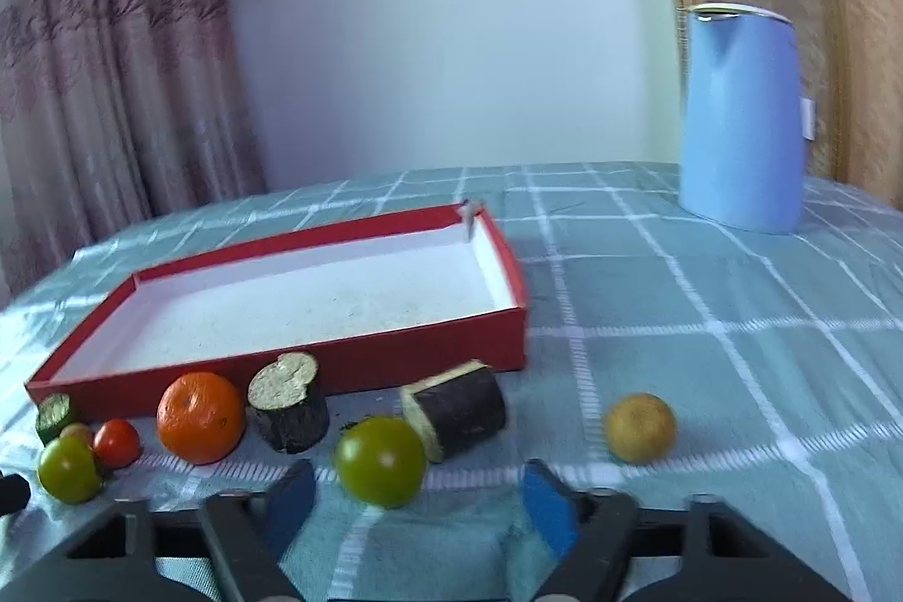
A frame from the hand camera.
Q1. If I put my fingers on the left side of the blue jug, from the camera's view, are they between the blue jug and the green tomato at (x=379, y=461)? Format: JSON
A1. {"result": "yes"}

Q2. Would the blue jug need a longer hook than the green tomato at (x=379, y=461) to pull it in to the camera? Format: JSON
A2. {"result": "yes"}

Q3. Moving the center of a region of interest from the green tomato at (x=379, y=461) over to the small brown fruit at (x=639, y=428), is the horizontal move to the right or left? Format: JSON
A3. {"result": "right"}

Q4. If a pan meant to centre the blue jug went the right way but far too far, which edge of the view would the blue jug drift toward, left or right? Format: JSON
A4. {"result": "left"}

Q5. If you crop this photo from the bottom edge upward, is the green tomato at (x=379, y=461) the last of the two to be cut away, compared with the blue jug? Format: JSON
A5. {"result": "no"}

